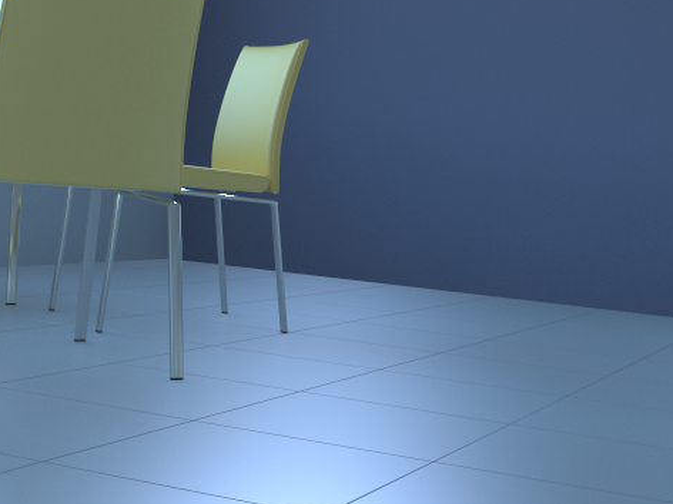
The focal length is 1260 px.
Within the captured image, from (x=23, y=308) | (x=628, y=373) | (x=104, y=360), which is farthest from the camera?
(x=23, y=308)

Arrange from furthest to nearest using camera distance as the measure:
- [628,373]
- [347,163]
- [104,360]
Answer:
[347,163] > [628,373] > [104,360]

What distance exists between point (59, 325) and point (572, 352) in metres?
1.21

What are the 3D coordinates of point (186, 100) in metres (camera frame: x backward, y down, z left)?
(-2.27, -0.27, 0.27)

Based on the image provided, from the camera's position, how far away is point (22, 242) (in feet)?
13.9

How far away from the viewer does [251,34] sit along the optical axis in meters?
4.86

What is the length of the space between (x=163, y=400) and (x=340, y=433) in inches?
12.9

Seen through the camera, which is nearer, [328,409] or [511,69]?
[328,409]

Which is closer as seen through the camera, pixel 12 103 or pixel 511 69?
pixel 12 103

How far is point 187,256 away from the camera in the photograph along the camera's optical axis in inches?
197

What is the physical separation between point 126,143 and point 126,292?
151cm

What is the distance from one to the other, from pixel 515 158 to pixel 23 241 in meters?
1.69

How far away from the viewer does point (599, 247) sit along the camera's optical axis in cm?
430

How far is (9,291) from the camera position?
3.16m

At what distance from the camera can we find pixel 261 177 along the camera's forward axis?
295 centimetres

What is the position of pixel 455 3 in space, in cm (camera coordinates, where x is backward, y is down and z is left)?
(-450, -89, -43)

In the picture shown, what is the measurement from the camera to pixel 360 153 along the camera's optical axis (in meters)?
4.67

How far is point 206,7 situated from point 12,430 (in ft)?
11.1

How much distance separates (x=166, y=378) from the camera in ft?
7.50

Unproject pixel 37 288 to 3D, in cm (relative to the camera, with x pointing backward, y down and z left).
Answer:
(-360, 10, 83)

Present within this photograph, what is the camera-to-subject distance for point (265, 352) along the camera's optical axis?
2.69 meters

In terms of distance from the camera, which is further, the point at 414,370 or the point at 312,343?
the point at 312,343

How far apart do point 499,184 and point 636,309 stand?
25.6 inches
